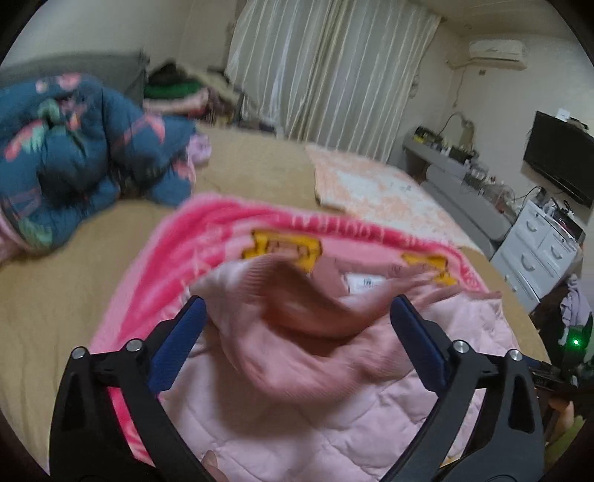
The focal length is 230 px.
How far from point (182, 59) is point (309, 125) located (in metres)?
1.73

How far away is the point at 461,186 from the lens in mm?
1577

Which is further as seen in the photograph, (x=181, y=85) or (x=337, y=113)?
(x=337, y=113)

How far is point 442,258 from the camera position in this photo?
1.960 feet

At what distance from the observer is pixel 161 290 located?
12.96 inches

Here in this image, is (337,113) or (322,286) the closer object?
(322,286)

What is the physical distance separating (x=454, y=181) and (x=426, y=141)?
954 millimetres

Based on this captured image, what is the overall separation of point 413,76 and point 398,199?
85.50 inches

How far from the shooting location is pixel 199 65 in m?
1.84

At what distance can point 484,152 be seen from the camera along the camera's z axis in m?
1.62

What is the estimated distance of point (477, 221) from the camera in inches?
53.95

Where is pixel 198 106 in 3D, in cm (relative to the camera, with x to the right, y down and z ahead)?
(-76.6, -100.8, 145.3)

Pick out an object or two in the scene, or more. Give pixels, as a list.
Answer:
- TV (560,156)
- tan bed (55,296)
- rumpled dark blue floral quilt (74,148)
- collar label (366,285)

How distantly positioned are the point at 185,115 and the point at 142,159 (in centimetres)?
130.8

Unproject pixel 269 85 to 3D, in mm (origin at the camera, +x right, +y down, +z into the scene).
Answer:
(-297, -1666, 2120)

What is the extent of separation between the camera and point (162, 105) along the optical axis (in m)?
1.35

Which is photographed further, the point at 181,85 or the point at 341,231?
the point at 181,85

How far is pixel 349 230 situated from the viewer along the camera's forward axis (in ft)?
1.96
